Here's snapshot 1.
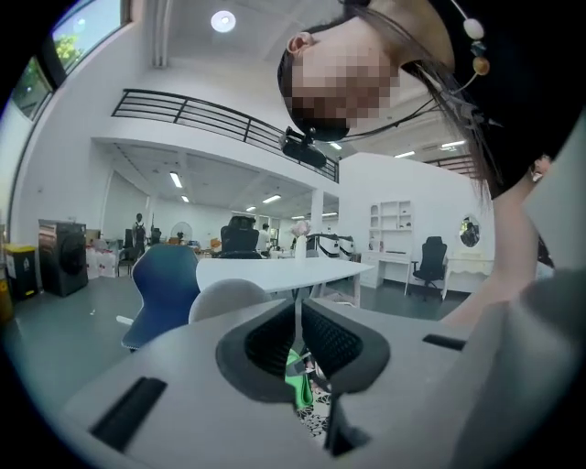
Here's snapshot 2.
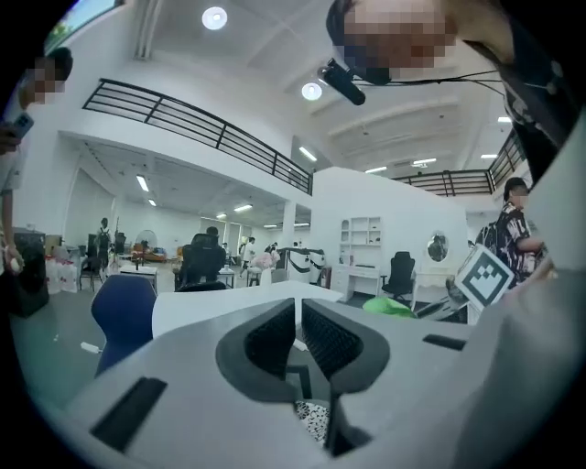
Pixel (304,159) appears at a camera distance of 6.01 meters.
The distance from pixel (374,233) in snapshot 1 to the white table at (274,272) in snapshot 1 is 3.07 meters.
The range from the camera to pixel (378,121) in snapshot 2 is 4.05 meters.
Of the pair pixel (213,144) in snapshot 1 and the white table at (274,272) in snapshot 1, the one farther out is pixel (213,144) in snapshot 1.
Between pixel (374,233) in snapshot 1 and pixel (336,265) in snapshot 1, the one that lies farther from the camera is pixel (374,233) in snapshot 1.
